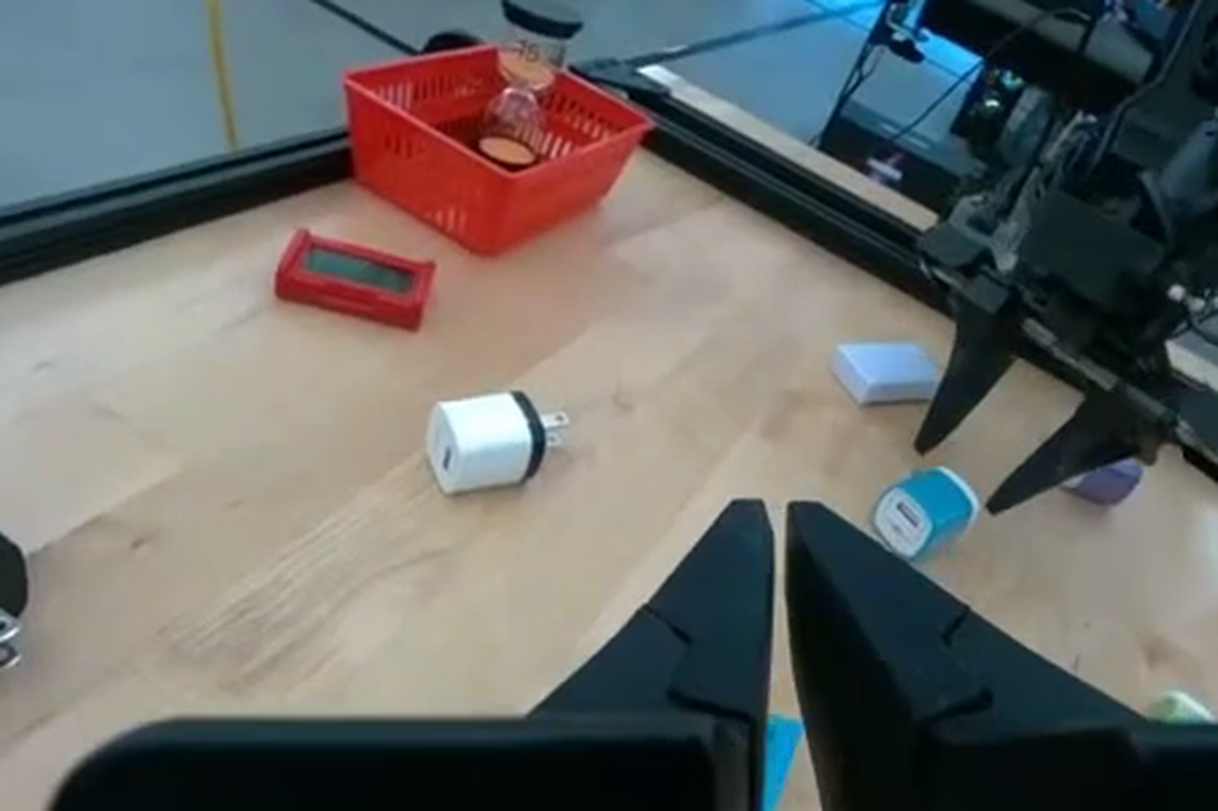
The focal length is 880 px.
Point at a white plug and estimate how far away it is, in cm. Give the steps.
Pixel: (491, 435)
Edge pixels: (490, 394), (504, 482)
Apparent size = √((504 − 490)² + (482 − 394)²) = 89 px
Actual size ≈ 3.2 cm
Depth = focal length × actual size / apparent size = 880 × 3.2 / 89 = 31.6 cm
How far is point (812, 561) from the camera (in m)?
0.089
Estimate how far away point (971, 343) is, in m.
0.415
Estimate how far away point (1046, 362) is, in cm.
57.5
